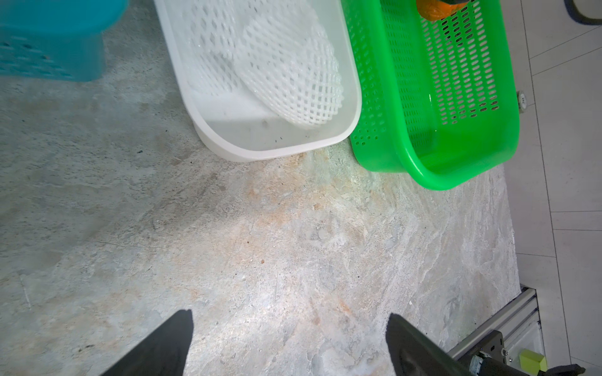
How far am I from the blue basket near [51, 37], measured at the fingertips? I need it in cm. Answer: 14.6 centimeters
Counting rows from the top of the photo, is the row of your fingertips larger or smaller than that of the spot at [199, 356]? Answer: smaller
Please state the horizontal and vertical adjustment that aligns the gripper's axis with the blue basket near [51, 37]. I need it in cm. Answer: 9.5 centimeters left, 10.4 centimeters up
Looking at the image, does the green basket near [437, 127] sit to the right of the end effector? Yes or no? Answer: yes
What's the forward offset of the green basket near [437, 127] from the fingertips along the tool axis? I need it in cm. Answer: 31.1 centimeters
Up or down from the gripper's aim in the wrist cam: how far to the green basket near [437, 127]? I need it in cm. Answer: 2.6 centimeters up
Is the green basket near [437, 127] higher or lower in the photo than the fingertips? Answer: higher
